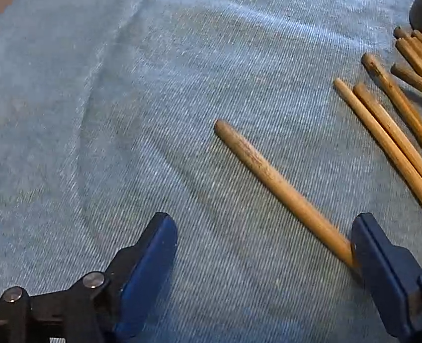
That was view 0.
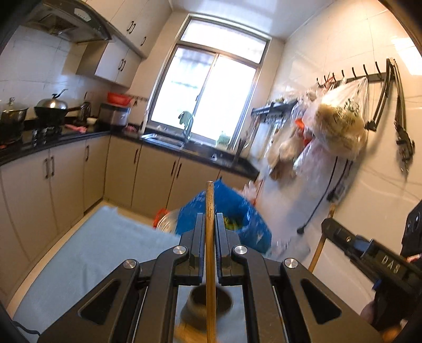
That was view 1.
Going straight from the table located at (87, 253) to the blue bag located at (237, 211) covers sixty-nine centimetres.
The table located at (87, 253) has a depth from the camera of twenty-eight centimetres.
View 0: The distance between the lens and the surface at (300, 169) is fourteen centimetres.
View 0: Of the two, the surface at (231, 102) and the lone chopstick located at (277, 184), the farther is the surface at (231, 102).
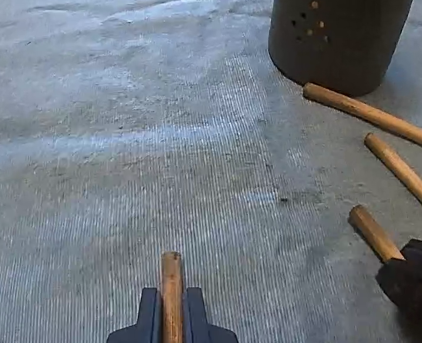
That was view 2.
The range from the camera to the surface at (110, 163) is sixteen centimetres.
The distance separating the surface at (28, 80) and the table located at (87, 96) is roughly five centimetres.
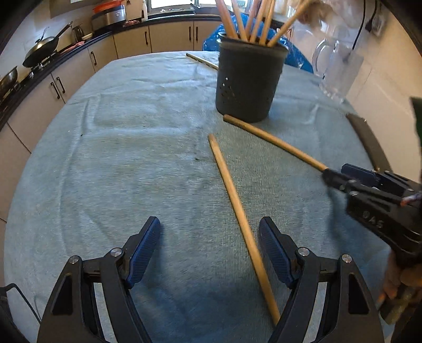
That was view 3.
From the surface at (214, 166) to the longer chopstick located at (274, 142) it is eight centimetres.
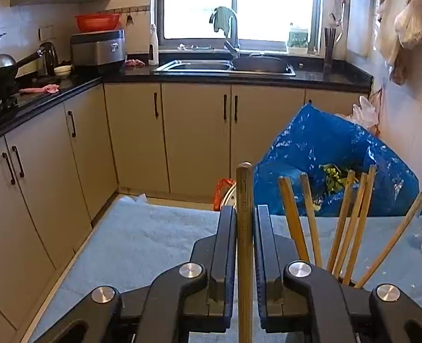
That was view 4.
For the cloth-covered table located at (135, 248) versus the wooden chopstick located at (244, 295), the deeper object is the cloth-covered table.
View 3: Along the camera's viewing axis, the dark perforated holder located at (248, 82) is fifteen centimetres out.
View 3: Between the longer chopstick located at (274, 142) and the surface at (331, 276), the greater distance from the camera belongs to the longer chopstick located at (274, 142).
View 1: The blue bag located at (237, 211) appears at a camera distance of eighty-one centimetres.
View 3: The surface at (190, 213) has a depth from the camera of thirteen centimetres.
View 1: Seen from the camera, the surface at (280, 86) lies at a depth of one hundred forty-four centimetres.
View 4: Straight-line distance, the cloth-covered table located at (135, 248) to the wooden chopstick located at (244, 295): thirty-seven centimetres.
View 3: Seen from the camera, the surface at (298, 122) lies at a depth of twenty-one centimetres.
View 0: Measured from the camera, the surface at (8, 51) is eighteen centimetres away.
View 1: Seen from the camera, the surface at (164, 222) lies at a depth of eighty-four centimetres.
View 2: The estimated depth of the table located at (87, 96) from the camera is nineteen centimetres.
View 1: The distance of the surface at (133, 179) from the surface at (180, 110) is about one hundred four centimetres.
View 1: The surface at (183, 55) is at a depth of one hundred sixty-seven centimetres.
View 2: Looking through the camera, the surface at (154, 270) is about thirteen centimetres away.
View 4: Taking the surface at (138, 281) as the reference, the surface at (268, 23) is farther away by one hundred thirty-two centimetres.
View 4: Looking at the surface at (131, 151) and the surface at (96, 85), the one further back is the surface at (131, 151).
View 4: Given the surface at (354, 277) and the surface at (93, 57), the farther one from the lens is the surface at (93, 57).
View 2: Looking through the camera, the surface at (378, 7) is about fifteen centimetres away.
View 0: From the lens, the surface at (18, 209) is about fourteen centimetres away.
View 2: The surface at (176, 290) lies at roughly twelve centimetres from the camera.
